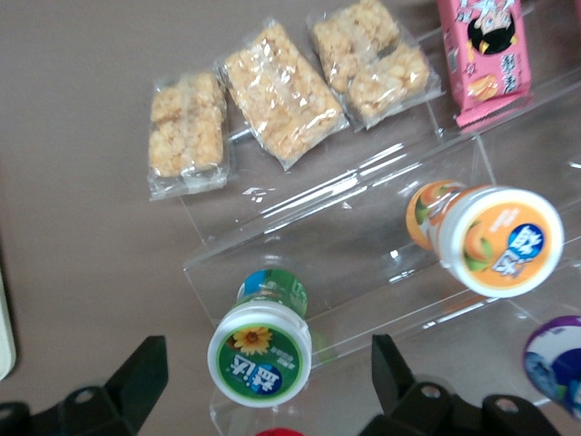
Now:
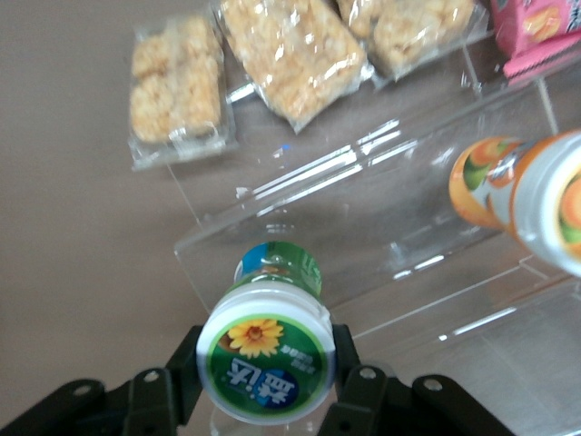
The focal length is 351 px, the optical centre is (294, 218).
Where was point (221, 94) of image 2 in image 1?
[224, 136]
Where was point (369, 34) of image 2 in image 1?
[346, 89]
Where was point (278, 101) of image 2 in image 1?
[270, 144]
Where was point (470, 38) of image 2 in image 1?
[428, 96]
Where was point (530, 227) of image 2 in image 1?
[446, 258]
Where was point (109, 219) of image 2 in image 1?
[127, 238]
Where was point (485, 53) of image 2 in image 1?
[447, 102]
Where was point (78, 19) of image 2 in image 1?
[107, 72]
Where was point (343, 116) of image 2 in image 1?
[327, 154]
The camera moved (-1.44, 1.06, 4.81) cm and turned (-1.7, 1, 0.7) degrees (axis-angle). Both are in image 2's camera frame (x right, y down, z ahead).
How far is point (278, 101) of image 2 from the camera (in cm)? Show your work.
Match in image 1: (270, 144)
Lens distortion: small
Without the rotation = (270, 144) rotated by (1.7, -1, -0.7) degrees = (263, 133)
Disparity in y = 133 − 101 = 32 px
Pixels from centre = 133 − 218 = -85 px
Depth = (focal length × move down − pixels from centre × move ahead) ÷ disparity = (351 × 1.06 − (-85) × 4.81) ÷ 32 = (372.06 − (-408.85)) ÷ 32 = 780.91 ÷ 32 = 24.4 cm
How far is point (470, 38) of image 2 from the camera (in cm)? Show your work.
Match in image 1: (428, 96)
Lens distortion: small
Without the rotation = (428, 96) rotated by (1.7, -1, -0.7) degrees = (421, 83)
Disparity in x = 421 − 470 = -49 px
Pixels from centre = 421 − 294 = 127 px
Depth = (focal length × move right − pixels from centre × move ahead) ÷ disparity = (351 × (-1.44) − 127 × 4.81) ÷ (-49) = (-505.44 − 610.87) ÷ (-49) = -1116.31 ÷ (-49) = 22.8 cm
